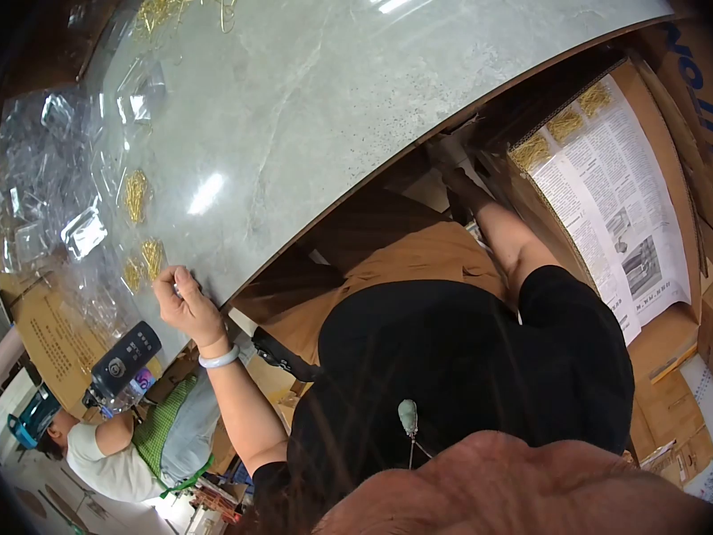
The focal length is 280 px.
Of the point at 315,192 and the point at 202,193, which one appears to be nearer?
the point at 315,192

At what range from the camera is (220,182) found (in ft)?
0.785

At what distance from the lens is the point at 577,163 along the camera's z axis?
12.45 inches

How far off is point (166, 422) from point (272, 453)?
0.632 meters

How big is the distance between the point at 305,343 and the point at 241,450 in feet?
0.771

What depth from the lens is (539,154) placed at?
13.13 inches

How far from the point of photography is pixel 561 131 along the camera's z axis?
0.300 metres

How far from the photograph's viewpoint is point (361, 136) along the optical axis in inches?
7.59

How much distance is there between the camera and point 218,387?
0.309m

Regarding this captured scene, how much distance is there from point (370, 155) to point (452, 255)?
8.88 inches

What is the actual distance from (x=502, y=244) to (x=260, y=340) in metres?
0.603

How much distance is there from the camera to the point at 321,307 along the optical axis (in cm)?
46.5

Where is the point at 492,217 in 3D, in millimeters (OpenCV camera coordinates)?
(224, -84, 409)

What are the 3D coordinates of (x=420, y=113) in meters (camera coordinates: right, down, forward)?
(0.045, -0.113, 0.174)

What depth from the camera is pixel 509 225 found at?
37.4 cm

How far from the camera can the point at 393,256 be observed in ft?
1.247

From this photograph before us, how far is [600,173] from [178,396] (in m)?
1.257

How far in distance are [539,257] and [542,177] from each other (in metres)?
0.154

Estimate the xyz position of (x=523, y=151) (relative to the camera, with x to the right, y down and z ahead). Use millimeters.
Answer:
(250, -179, 334)
